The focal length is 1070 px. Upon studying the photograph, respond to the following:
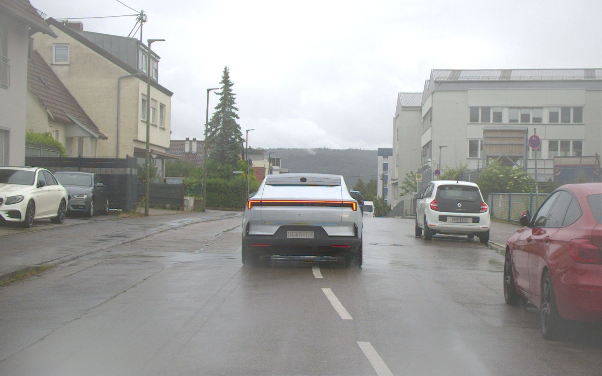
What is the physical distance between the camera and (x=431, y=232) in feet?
88.8

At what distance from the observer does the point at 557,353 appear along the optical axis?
9261 millimetres

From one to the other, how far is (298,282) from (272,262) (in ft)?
1.84

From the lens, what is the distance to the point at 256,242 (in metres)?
16.5

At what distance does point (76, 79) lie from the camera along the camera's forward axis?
54.6 m

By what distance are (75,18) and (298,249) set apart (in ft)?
152

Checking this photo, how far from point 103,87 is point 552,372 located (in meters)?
47.7

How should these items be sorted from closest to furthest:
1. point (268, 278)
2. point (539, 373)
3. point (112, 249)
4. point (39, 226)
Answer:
point (539, 373) → point (268, 278) → point (112, 249) → point (39, 226)

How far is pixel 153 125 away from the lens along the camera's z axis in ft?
183

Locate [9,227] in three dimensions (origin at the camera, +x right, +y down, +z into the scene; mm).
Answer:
(-6644, 982, 24699)

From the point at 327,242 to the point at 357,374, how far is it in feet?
27.3

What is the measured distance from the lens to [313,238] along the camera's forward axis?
53.6ft

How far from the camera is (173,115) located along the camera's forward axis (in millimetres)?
63055

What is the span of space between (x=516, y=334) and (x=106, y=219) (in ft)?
71.6

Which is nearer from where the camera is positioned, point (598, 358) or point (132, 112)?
point (598, 358)

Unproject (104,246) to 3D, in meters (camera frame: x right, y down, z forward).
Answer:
(-3.79, 1.20, 20.99)

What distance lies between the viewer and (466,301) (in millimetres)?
12915

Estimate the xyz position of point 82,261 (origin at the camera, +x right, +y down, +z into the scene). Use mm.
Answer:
(-3675, 1302, 18264)

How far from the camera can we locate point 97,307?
39.5 feet

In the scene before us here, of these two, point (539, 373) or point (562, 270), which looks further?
point (562, 270)

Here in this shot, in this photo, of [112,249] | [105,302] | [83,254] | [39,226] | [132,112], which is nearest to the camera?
[105,302]

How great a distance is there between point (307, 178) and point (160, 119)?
1638 inches
